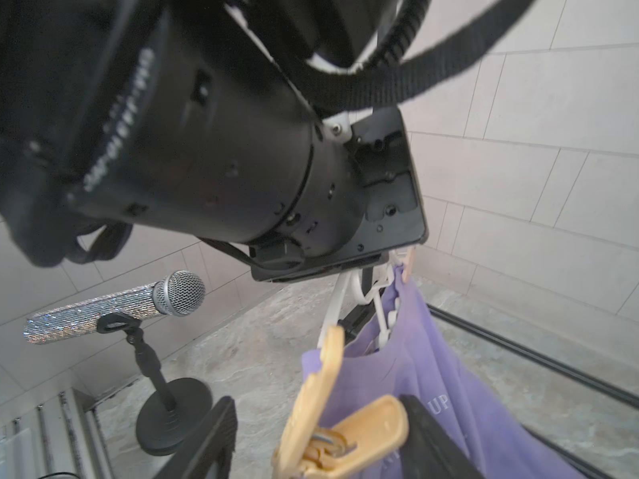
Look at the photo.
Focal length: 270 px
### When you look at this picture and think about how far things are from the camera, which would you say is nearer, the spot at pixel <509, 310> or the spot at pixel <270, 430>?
spot at pixel <270, 430>

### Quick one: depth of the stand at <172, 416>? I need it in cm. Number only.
41.3

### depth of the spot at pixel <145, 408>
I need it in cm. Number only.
42.4

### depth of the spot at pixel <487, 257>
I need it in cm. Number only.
61.7

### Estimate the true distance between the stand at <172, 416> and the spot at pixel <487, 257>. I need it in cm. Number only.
68.8

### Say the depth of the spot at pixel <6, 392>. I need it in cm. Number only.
40.6

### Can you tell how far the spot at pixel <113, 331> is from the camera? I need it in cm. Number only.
32.3

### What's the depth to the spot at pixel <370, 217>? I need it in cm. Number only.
13.7

